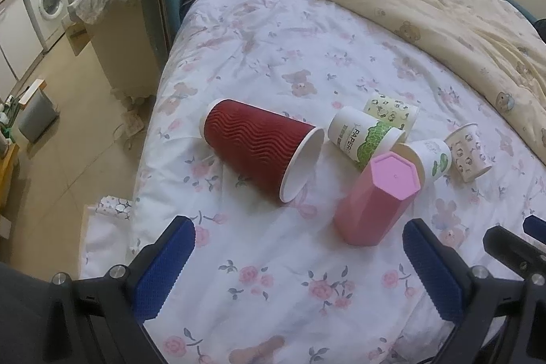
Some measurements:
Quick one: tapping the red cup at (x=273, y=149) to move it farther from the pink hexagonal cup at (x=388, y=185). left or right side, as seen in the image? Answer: right
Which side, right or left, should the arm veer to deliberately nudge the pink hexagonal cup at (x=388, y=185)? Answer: right
